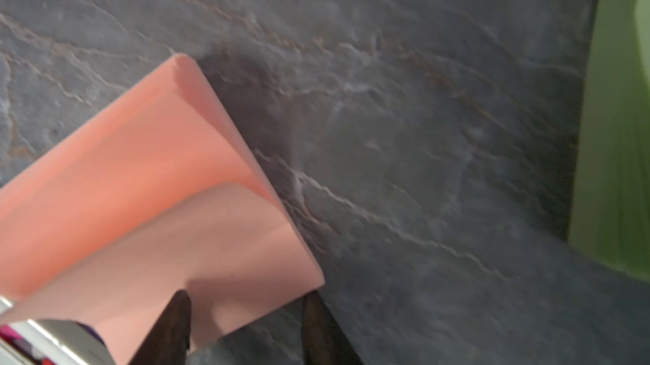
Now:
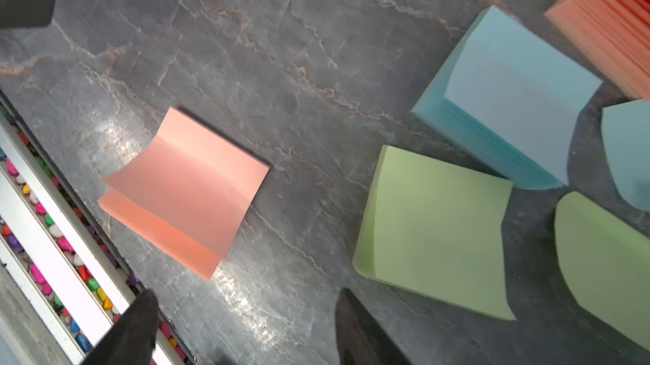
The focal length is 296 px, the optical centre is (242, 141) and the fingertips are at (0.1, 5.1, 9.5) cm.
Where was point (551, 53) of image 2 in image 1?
out of view
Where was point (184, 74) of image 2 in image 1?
out of view
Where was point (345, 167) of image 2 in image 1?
[513, 39]
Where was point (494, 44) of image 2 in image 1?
out of view
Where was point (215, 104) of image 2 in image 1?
out of view
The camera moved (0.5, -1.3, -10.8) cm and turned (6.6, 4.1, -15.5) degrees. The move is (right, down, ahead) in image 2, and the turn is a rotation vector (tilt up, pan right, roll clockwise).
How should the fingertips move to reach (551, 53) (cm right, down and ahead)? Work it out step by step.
Same point in image 1: out of view, so can't triangulate
Depth: about 18.0 cm
Right of the camera: about 18.8 cm
Down from the camera: about -5.0 cm
Offset = (right, down, depth) - fingertips = (18.8, -5.0, 18.0) - (0.1, 5.1, 9.5) = (18.7, -10.1, 8.5) cm
Between the fingers? no
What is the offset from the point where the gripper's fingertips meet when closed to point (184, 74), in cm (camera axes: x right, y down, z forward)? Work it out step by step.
Same point in image 1: out of view, so can't triangulate
Depth: about 20.8 cm
Right of the camera: about -4.1 cm
Down from the camera: about -4.4 cm
Offset = (right, down, depth) - fingertips = (-4.1, -4.4, 20.8) - (0.1, 5.1, 9.5) = (-4.2, -9.5, 11.3) cm
Between the fingers? no
